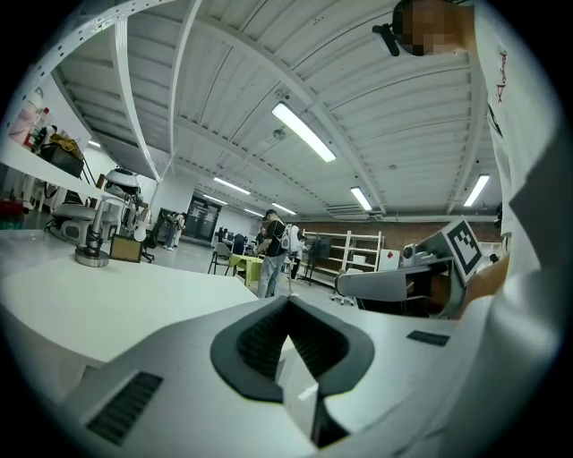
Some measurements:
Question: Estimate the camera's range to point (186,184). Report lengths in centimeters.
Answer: approximately 404.6 cm

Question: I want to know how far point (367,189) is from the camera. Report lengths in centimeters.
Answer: approximately 315.1 cm

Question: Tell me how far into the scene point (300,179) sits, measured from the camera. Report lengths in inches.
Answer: approximately 140.9 in

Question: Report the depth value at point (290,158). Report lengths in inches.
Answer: approximately 109.8 in

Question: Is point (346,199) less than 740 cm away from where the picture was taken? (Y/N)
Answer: Y

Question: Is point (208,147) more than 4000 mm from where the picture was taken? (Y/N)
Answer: N

